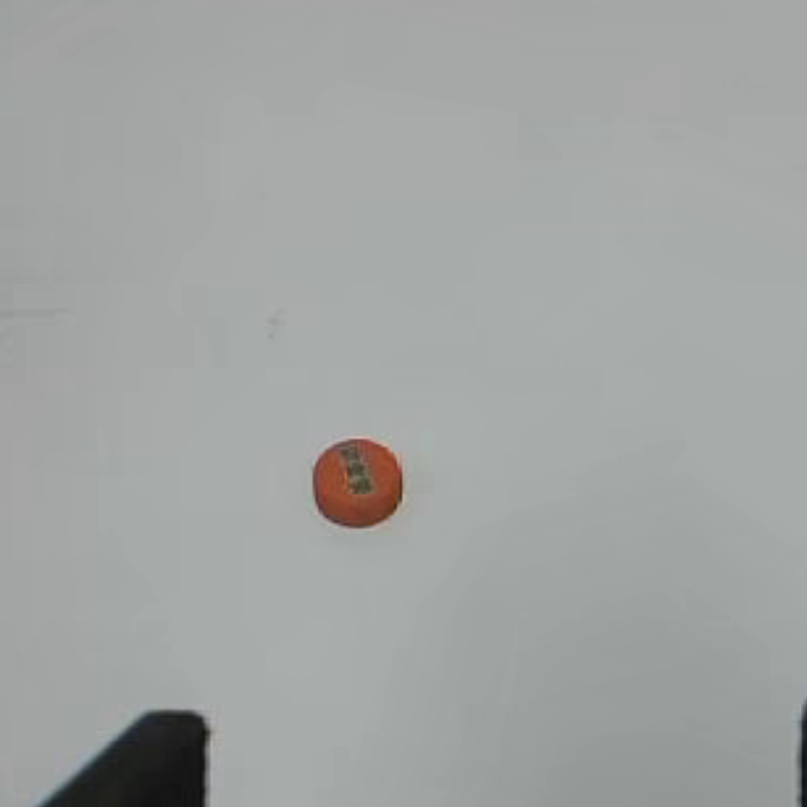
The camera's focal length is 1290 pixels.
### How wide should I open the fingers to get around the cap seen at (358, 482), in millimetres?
29 millimetres.

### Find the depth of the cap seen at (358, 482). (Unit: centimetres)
41.9 centimetres.

